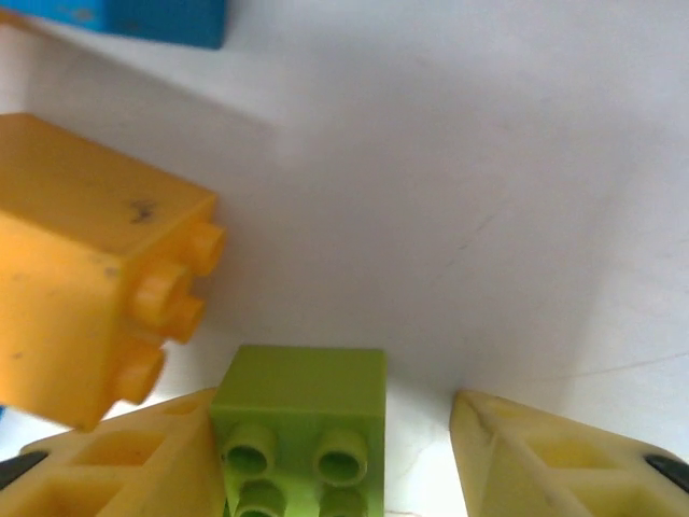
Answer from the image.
**so is the blue lego located at (185, 22) left of the tool tip or what**
yes

**Which direction and how far sideways to align the fingertips with the lime green lego located at (297, 414)?**
0.9 centimetres to the left

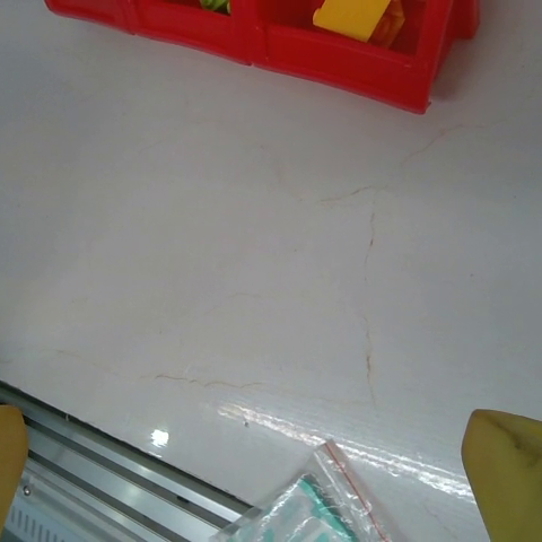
**so is the red tray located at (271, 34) left of the tool tip or what**
no

